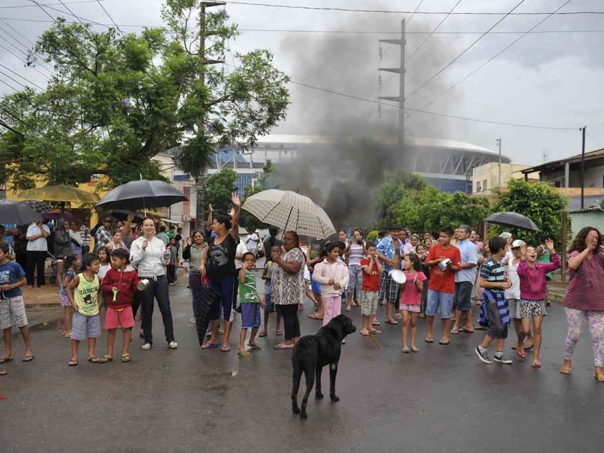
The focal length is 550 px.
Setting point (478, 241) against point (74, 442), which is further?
point (478, 241)

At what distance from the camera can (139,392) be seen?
494 centimetres

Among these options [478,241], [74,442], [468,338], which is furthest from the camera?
[478,241]

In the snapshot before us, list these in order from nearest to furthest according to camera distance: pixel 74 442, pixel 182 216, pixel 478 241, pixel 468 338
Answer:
pixel 74 442 → pixel 468 338 → pixel 478 241 → pixel 182 216

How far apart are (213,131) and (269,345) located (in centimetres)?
1038

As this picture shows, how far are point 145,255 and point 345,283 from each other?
2.44 meters

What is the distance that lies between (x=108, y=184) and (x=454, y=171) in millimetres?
67656

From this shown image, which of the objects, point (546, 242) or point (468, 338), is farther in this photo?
point (468, 338)

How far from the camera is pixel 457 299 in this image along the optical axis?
7.91 meters

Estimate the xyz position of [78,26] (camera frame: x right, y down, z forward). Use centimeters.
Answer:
(-568, -507, 1409)

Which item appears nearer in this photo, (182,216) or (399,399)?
(399,399)

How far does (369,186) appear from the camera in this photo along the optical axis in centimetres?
3069

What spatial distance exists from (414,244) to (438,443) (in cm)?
823

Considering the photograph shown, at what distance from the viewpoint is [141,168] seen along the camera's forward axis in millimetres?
14295

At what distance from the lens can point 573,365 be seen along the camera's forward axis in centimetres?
603

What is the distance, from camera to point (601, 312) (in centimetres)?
543

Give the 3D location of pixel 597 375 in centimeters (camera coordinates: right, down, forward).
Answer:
(295, 149, 543)

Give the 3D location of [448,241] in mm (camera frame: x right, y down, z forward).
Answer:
(1933, 197, 7195)

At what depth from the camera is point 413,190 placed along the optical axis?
101 ft

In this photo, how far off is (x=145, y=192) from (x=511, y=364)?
5.11 metres

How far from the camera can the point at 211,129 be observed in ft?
52.9

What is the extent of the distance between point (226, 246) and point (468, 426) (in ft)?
11.4

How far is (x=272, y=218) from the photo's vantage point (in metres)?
7.06
